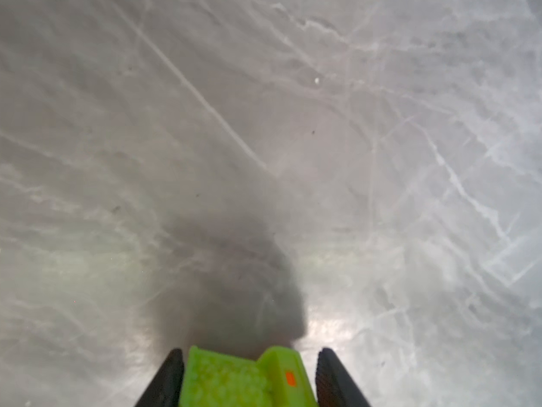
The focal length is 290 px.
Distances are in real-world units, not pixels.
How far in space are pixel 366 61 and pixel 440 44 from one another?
0.026 meters

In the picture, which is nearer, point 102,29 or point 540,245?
point 102,29

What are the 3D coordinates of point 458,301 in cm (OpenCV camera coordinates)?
(7.1, 3.5, 11.7)

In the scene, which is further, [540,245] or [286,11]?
[540,245]

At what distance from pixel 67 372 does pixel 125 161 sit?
2.84 inches

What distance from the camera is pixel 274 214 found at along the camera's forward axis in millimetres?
100

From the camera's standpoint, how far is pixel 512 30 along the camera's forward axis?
10.3cm

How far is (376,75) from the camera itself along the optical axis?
0.098 meters

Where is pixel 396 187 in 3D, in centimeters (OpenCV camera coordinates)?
(4.4, -0.5, 10.5)

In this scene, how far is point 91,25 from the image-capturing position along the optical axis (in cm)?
8.2

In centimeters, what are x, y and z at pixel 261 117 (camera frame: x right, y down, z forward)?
(-0.3, -2.6, 9.4)

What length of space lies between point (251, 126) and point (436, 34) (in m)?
0.068

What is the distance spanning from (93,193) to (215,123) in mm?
44

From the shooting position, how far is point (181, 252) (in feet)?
0.317

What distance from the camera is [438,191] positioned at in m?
0.108

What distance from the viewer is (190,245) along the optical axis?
0.097 metres

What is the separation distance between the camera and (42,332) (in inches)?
3.68

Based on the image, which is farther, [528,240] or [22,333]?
[528,240]

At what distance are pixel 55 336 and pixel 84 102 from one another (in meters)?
0.074

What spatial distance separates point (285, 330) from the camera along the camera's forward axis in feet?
0.352

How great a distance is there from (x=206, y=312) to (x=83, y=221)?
0.050 metres
